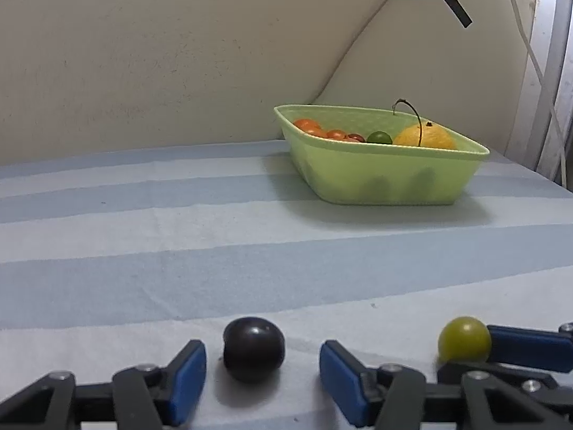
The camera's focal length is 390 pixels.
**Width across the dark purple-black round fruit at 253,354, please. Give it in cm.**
approximately 2.4 centimeters

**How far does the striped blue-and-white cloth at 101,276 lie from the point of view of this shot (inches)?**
approximately 8.2 inches

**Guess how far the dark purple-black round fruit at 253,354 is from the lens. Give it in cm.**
approximately 14.7 centimeters

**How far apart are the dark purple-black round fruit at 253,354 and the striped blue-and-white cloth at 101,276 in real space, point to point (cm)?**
approximately 11.0 centimeters

